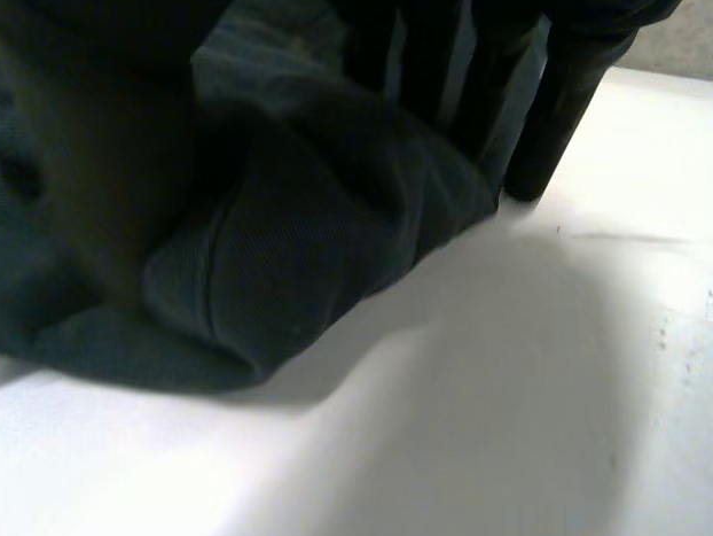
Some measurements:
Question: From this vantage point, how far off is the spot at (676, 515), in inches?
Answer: 3.4 inches.

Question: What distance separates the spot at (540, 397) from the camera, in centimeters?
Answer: 10.6 centimeters.

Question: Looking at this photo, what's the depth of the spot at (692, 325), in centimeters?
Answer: 12.6 centimeters.

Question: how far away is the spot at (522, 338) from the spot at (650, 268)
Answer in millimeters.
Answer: 64 millimeters.

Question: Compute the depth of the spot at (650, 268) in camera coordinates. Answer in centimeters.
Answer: 15.0 centimeters.

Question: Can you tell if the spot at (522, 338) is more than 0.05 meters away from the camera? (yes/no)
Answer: Yes.

